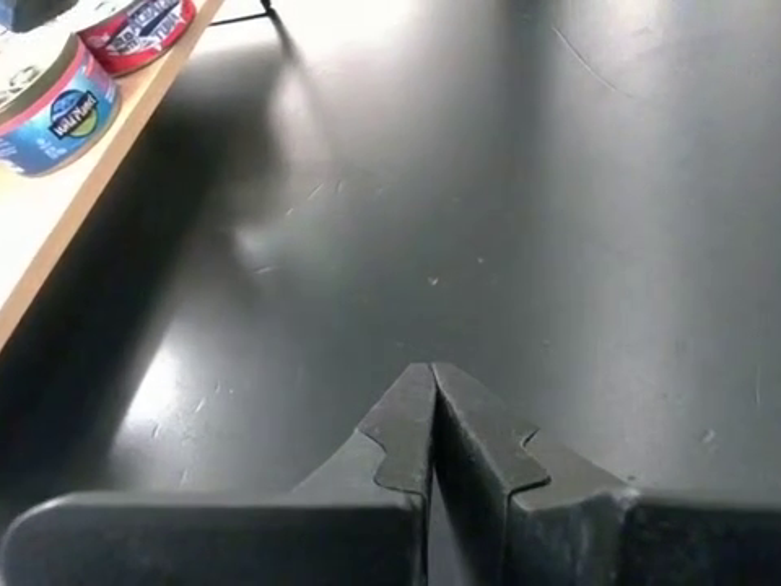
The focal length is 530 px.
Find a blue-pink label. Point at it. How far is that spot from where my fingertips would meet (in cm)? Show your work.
Where the fingertips would meet: at (436, 390), depth ≈ 11.0 cm
Blue-pink label: at (64, 121), depth ≈ 27.9 cm
Ahead = object depth - fingertip depth = 27.9 - 11.0 = 16.9 cm
Right of the fingertips ≈ -18.3 cm
Down from the fingertips ≈ -11.4 cm
Total distance = √(ahead² + right² + down²) = √(16.9² + (-18.3)² + (-11.4)²) = 27.4 cm
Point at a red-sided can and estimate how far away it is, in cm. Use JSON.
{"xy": [129, 30], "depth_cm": 30.7}
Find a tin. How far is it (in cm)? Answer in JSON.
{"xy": [31, 98], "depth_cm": 26.3}
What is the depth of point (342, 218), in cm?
26.2
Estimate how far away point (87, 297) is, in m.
0.299
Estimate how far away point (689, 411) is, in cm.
16.7
